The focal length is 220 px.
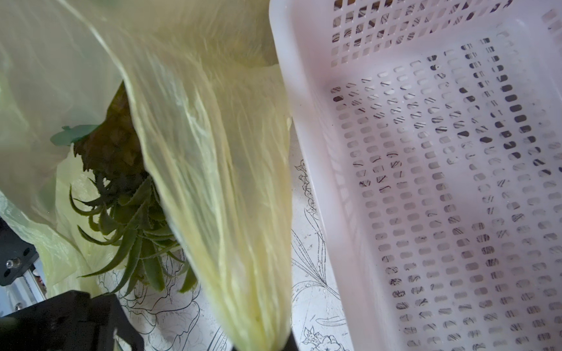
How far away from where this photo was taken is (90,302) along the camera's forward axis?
160 millimetres

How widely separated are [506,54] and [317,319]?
29.7 cm

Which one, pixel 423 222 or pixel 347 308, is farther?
pixel 423 222

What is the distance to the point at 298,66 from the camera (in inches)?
5.32

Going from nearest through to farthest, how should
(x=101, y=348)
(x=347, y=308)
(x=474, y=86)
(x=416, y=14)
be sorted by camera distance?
(x=347, y=308)
(x=101, y=348)
(x=416, y=14)
(x=474, y=86)

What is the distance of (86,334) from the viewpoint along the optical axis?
140 millimetres

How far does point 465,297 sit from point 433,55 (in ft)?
0.700

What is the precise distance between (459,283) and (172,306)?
279 millimetres

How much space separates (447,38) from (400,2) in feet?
0.264

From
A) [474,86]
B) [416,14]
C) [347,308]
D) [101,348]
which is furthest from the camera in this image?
[474,86]

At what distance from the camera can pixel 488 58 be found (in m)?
0.224

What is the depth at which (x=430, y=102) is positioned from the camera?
226 mm

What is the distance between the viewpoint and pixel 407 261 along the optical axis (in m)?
0.214

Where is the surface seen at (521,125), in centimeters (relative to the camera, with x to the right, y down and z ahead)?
(21.7, -4.3, 21.7)

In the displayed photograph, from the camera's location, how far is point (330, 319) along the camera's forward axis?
220 mm

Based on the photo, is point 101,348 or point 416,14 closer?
point 101,348

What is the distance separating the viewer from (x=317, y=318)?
221 mm

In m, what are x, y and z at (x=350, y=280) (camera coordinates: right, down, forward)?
(0.036, 0.051, 0.120)

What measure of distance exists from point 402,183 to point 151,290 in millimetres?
284

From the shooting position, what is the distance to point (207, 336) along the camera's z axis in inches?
9.03

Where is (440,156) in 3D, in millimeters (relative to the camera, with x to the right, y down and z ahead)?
(149, -17, 220)

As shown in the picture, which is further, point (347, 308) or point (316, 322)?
point (316, 322)

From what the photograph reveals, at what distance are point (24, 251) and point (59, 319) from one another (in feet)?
0.679
